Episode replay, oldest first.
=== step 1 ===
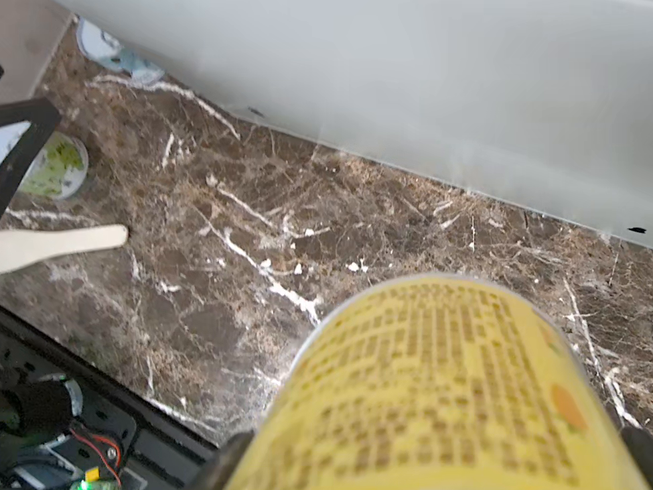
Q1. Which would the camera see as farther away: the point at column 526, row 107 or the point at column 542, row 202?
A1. The point at column 542, row 202.

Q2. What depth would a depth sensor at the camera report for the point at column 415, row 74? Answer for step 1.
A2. 215 millimeters.

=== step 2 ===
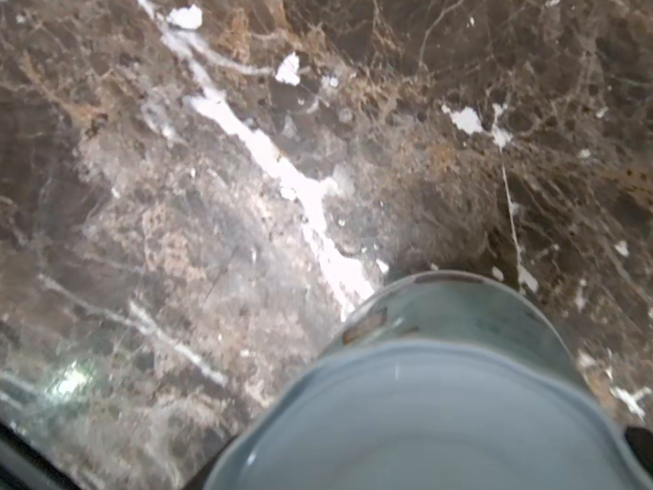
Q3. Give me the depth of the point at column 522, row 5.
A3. 127 millimeters.

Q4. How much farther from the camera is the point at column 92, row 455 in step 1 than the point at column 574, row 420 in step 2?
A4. 515 millimeters.

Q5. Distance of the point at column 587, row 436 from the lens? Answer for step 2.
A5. 63 millimeters.

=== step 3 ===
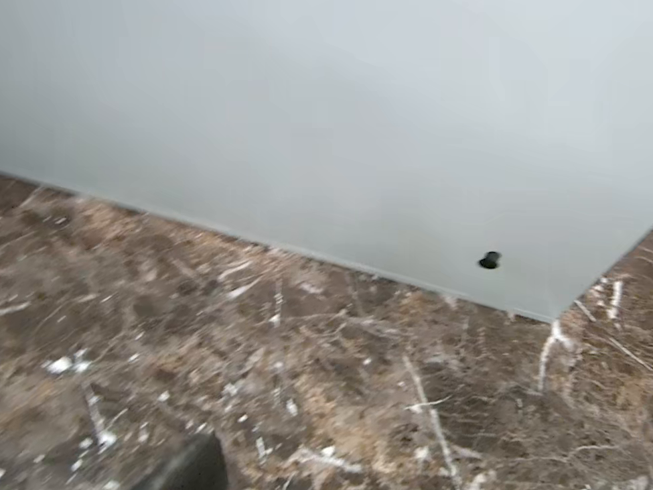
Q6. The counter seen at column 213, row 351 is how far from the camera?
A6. 345 millimeters.

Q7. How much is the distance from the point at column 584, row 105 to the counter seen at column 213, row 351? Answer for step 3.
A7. 280 millimeters.

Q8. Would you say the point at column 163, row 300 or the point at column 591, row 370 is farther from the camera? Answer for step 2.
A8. The point at column 163, row 300.

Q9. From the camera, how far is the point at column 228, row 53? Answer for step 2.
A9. 163 millimeters.

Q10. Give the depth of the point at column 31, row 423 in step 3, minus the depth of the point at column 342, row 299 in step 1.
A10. -167 millimeters.

